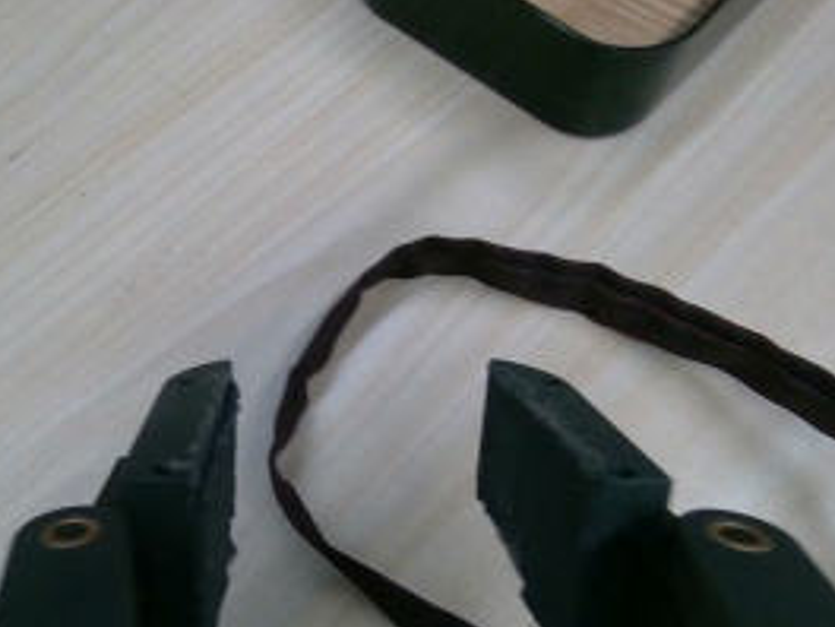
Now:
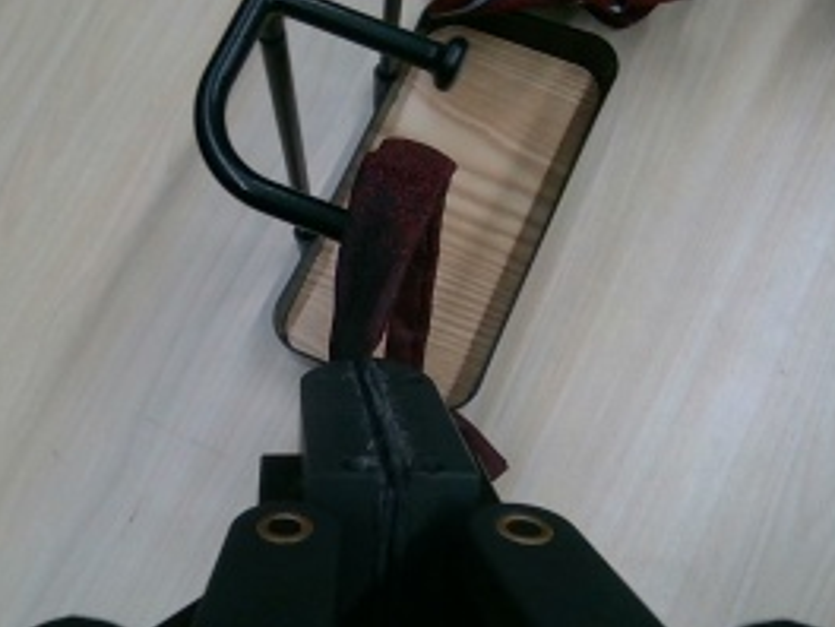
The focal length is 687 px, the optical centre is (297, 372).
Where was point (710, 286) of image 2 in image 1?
out of view
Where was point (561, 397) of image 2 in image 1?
[817, 160]
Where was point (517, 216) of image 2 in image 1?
out of view
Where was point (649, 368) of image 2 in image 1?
out of view
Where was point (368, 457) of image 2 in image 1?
on the gripper
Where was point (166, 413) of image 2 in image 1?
[133, 32]
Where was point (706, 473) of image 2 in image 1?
out of view
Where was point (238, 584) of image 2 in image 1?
on the gripper
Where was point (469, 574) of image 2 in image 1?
on the gripper
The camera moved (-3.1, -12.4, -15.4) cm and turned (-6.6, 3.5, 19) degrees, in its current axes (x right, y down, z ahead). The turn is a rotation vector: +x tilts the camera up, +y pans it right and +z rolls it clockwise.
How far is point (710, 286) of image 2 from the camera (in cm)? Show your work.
Match in image 1: out of view, so can't triangulate
Depth ≈ 32.6 cm
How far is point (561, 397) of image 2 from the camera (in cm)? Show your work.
Match in image 1: (817, 160)
Lens distortion: small
With the camera's turn undone = (817, 160) rotated by (6.6, -3.5, -19) degrees = (671, -75)
Disparity in y = -75 − 397 = -472 px
Pixels from centre = -75 − 372 = -447 px
Depth = (focal length × move down − pixels from centre × move ahead) / disparity = (687 × (-12.4) − (-447) × (-15.4)) / (-472) = (-8518.8 − 6883.8) / (-472) = -15402.6 / (-472) = 32.6 cm
